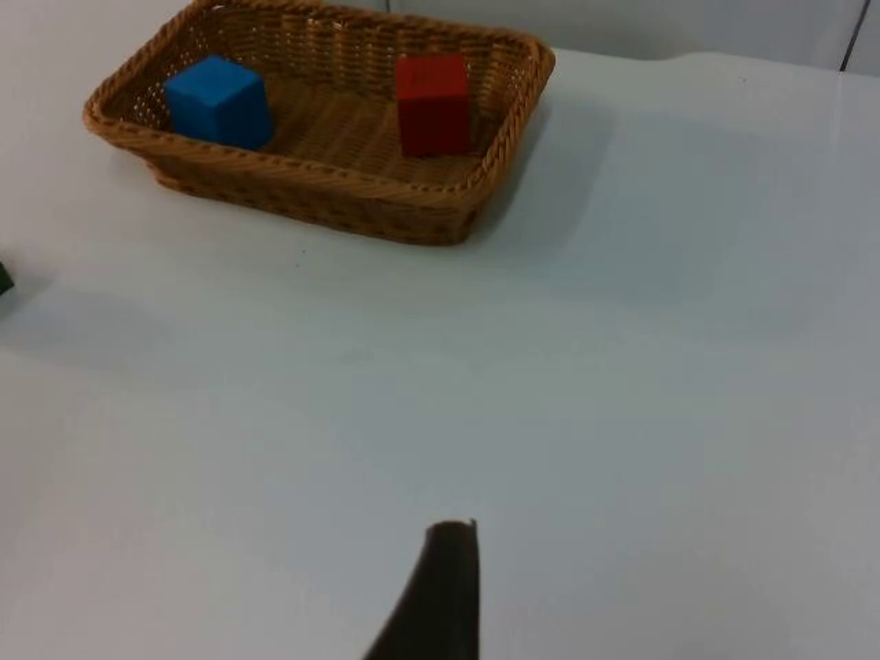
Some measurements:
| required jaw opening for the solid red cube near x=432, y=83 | 4.9 centimeters |
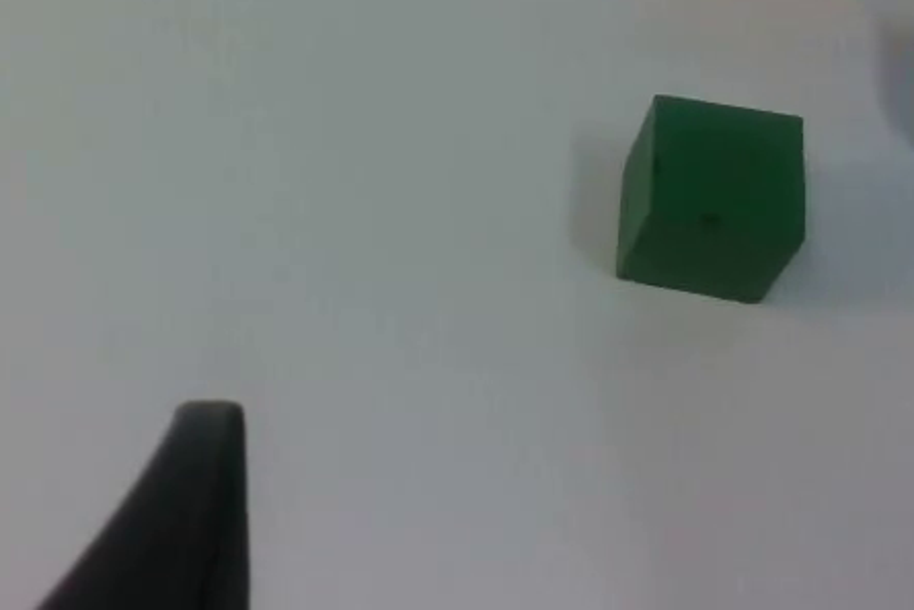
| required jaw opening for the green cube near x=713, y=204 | 6.2 centimeters |
